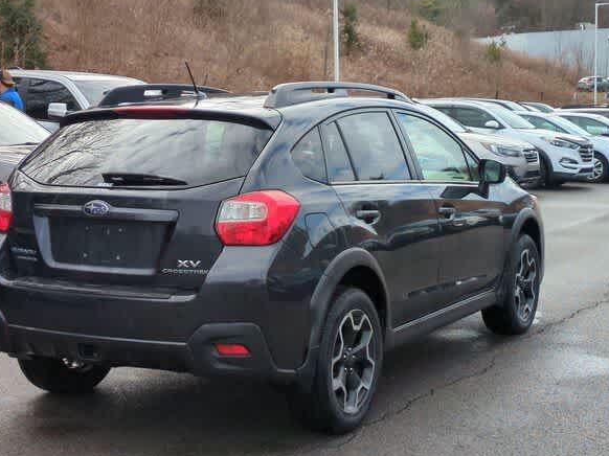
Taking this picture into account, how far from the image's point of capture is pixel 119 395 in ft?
19.2

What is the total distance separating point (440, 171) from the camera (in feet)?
20.9

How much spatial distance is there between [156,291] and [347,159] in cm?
134

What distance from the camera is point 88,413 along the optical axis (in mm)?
5503

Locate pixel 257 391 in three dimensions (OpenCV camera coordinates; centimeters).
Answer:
(-27, 93, 596)

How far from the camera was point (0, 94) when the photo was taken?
1381 cm

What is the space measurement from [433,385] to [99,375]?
193 cm

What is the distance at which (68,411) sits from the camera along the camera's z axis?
5.54 m

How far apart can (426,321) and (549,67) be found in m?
63.6

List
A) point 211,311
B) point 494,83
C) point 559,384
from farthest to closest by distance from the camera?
point 494,83 → point 559,384 → point 211,311

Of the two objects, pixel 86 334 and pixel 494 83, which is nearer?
pixel 86 334

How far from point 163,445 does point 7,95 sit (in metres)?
9.73

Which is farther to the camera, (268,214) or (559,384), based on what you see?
(559,384)

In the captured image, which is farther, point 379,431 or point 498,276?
point 498,276

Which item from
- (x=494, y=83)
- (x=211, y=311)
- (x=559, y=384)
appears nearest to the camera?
(x=211, y=311)

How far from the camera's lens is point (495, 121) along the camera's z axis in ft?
70.0

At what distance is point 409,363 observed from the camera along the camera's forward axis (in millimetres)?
6689

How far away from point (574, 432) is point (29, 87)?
11.3 meters

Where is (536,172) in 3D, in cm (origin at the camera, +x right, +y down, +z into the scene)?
(434, -105, 1960)

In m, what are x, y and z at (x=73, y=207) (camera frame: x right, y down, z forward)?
(-1.07, -0.09, 4.83)

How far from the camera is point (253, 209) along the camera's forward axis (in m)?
4.62

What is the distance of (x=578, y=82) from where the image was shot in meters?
67.0

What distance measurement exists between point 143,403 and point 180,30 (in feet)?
102
